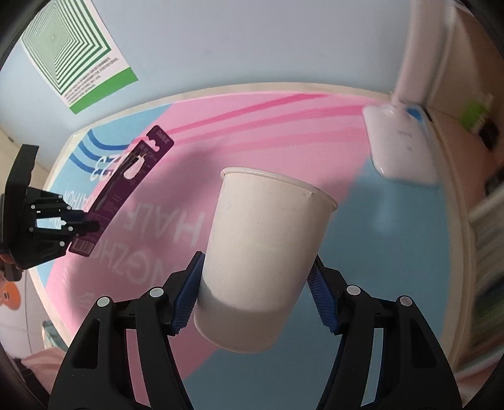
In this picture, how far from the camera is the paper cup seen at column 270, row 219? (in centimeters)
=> 7.8cm
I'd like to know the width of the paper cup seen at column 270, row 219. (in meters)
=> 0.051m
